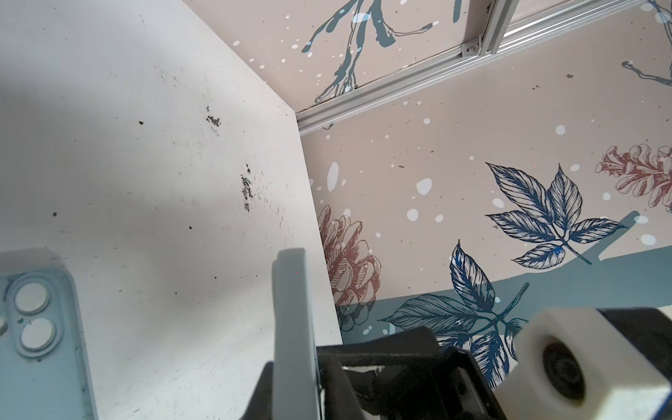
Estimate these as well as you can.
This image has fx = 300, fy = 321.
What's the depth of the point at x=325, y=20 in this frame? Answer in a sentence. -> It's 479 mm away.
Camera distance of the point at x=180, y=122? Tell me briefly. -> 286 mm from the camera.
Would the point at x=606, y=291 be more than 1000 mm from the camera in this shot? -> No.
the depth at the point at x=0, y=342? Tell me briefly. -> Roughly 125 mm from the viewpoint.
